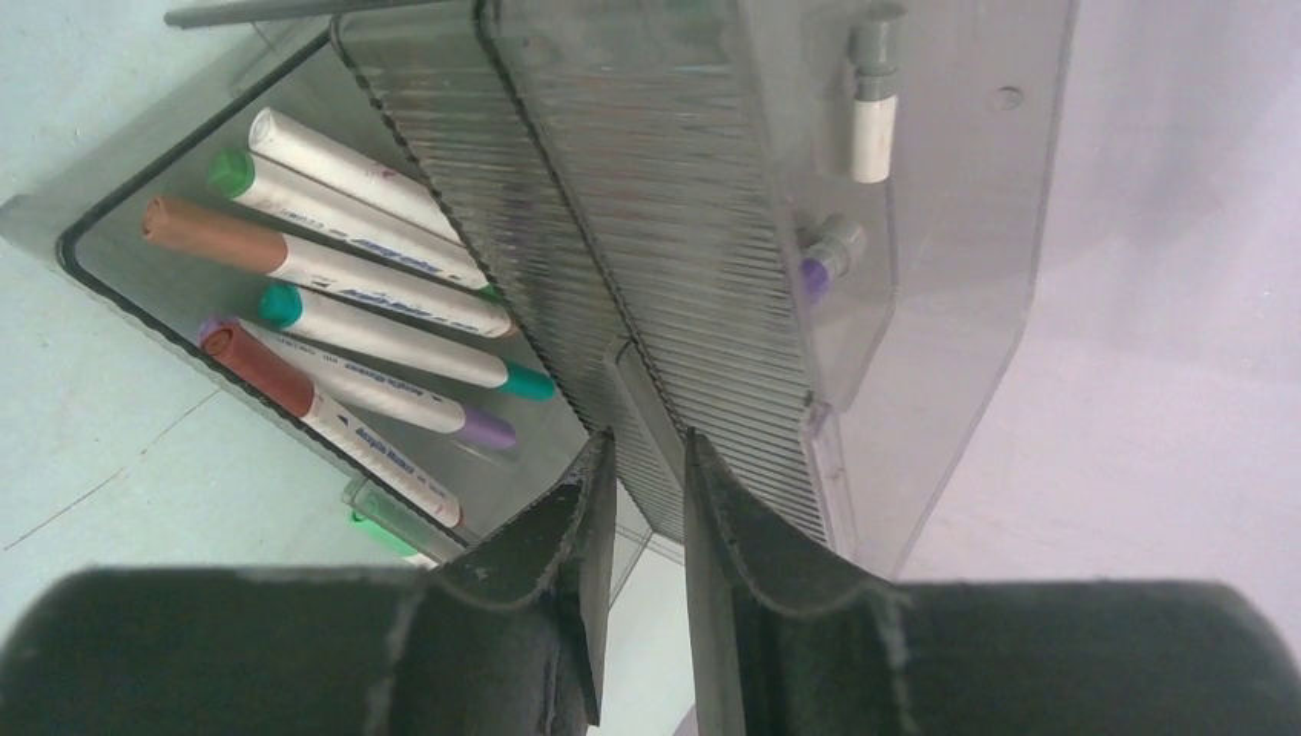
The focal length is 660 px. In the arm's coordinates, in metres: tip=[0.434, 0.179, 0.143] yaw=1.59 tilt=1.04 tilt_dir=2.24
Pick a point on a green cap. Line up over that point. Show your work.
Green cap: at (232, 172)
Where the gripper would land: (373, 350)
Error right in the picture ≈ -0.032 m
Error up in the picture ≈ 0.057 m
Picture right, in the arm's axes = (cos(yaw), sin(yaw)) = (cos(1.59), sin(1.59)) = (-0.019, 1.000)
Picture up, in the arm's axes = (-sin(yaw), cos(yaw)) = (-1.000, -0.019)
Move = error right × picture right + error up × picture up = -0.032 × (-0.019, 1.000) + 0.057 × (-1.000, -0.019) = (-0.056, -0.033) m
Goal = tip + move = (0.434, 0.179) + (-0.056, -0.033) = (0.378, 0.146) m
Distance to move = √((-0.056)² + (-0.033)²) = 0.065 m
Already lined up (within 0.02 m)? 0.065 ≥ 0.02, so no
